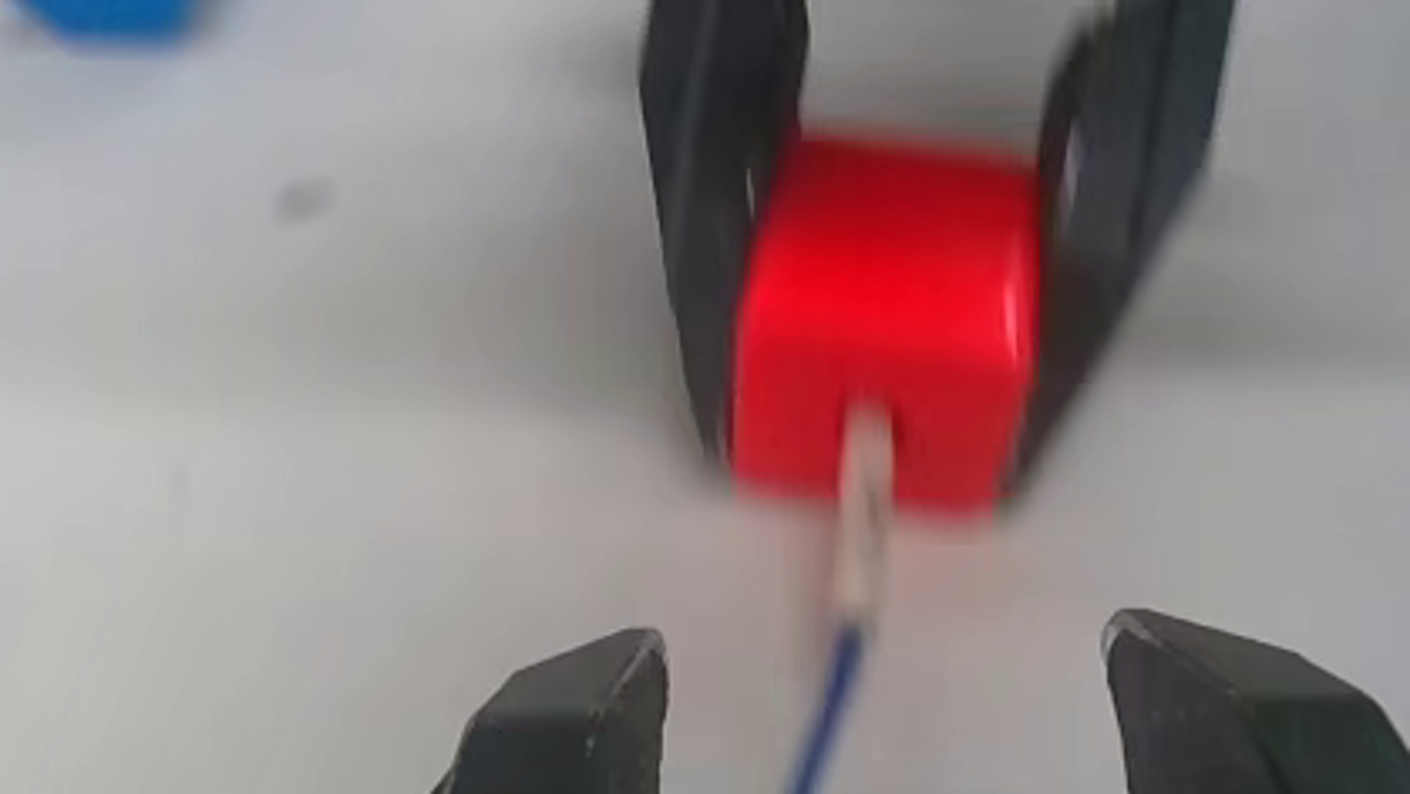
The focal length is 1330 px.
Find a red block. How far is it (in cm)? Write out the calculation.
Position in the image: (893, 277)
Opposite edges: (741, 306), (1035, 340)
Size in the image = sqrt((1035 - 741)^2 + (340 - 306)^2) = 296 px
True size ≈ 3.0 cm
Distance = focal length * true size / size in the image = 1330 * 3.0 / 296 = 13.5 cm
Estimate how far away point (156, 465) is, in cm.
15.6
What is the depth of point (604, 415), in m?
0.160
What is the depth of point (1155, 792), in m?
0.091
